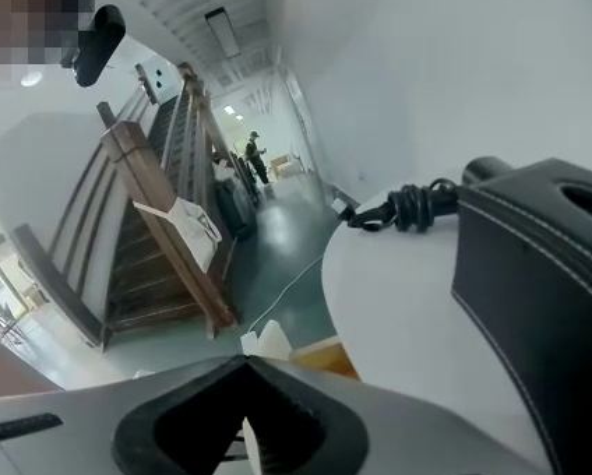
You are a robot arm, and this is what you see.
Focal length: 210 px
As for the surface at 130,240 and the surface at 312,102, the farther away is the surface at 312,102.
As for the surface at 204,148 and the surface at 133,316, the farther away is the surface at 204,148.
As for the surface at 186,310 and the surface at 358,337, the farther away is the surface at 186,310.
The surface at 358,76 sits 1.14 m from the camera.
